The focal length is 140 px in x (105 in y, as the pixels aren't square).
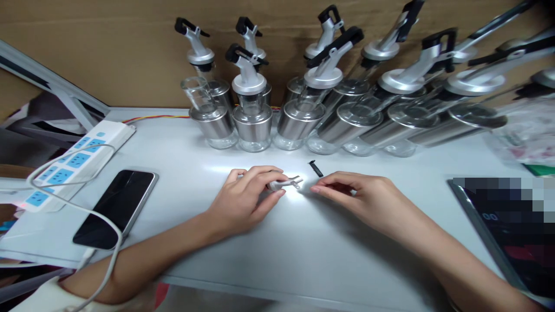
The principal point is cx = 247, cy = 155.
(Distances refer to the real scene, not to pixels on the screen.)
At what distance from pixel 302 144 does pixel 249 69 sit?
7.44 inches

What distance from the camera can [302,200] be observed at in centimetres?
21.9

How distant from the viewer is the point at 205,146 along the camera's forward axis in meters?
0.279

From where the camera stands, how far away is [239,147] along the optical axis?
0.272 meters

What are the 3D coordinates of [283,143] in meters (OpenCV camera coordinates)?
(0.069, -0.031, 0.265)

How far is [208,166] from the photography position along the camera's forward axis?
26.1 cm

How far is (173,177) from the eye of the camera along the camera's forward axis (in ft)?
0.841

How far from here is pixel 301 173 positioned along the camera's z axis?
0.777 feet

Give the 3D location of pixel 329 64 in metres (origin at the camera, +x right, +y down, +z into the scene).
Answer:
(0.070, -0.103, 0.117)

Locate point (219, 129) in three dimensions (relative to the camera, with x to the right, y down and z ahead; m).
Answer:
(-0.045, -0.055, 0.218)

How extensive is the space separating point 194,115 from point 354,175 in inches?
9.19

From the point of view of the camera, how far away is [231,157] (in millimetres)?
265

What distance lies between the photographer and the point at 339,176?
174 mm

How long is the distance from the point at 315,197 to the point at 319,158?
3.55 inches

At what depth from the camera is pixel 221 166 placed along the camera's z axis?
25.9cm
